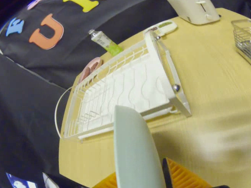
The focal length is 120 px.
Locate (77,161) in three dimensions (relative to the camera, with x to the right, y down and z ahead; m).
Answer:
(-0.199, 0.272, 0.370)

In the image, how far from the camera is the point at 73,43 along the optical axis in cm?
74.5

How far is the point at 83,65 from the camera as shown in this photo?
0.92 meters

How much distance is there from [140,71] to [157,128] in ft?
0.73

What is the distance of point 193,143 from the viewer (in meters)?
0.16

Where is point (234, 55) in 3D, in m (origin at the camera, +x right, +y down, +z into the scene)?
(0.241, -0.124, 0.190)

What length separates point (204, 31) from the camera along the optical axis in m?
0.32

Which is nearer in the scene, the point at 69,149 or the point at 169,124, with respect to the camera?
the point at 169,124

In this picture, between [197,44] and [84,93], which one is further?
[84,93]

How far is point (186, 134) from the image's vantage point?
0.571ft

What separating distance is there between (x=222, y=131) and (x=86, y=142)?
408 mm

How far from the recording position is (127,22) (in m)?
0.63

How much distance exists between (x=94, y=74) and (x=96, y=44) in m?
0.44

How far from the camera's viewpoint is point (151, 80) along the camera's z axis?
32.2 cm

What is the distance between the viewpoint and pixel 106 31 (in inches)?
26.88

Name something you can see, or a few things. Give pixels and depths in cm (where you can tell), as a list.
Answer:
- white wire dish rack [123, 90]
- wooden table [240, 98]: 13.7 cm
- pale grey-green plate [134, 163]
- green-and-white tube [105, 42]: 51.7 cm
- cream toaster [193, 7]

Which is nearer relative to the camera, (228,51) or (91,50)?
(228,51)

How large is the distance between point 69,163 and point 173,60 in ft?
1.95
